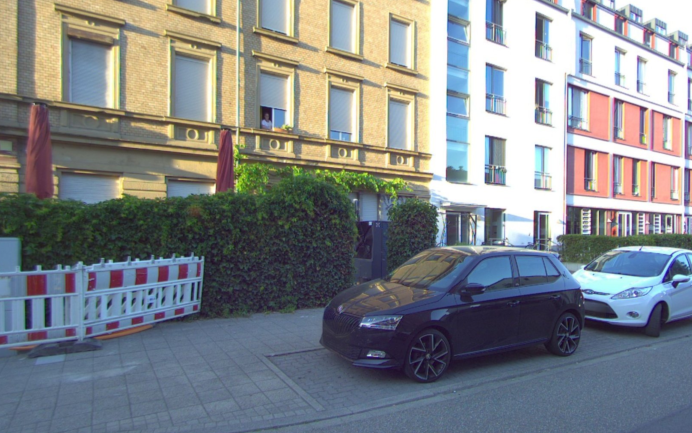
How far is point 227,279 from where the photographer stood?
7931mm

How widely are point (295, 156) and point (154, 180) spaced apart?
4.96 metres

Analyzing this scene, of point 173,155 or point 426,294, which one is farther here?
point 173,155

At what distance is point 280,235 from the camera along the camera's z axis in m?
8.42

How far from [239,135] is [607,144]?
23953 millimetres

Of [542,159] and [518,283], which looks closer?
[518,283]

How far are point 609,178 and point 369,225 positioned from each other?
2251cm

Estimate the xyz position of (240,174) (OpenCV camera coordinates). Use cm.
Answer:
(-371, -142, 1504)

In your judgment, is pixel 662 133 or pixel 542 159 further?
pixel 662 133

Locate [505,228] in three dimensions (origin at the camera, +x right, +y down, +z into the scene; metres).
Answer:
(8.39, 0.60, 22.01)

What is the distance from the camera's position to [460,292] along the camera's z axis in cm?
498

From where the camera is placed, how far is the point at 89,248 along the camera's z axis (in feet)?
22.7

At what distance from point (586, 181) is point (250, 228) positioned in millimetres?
24932

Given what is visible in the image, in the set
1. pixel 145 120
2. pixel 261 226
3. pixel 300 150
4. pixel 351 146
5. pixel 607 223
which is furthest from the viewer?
pixel 607 223

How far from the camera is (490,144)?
21740 mm

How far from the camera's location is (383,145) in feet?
59.6

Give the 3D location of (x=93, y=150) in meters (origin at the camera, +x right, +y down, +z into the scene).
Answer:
(-7.65, -1.92, 13.04)

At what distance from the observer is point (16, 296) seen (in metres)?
5.38

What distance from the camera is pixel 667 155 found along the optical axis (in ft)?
102

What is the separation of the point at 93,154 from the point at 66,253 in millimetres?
7437

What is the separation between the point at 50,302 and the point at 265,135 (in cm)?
1103

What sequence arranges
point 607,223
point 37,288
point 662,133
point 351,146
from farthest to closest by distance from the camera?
point 662,133
point 607,223
point 351,146
point 37,288

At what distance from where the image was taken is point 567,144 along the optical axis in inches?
987
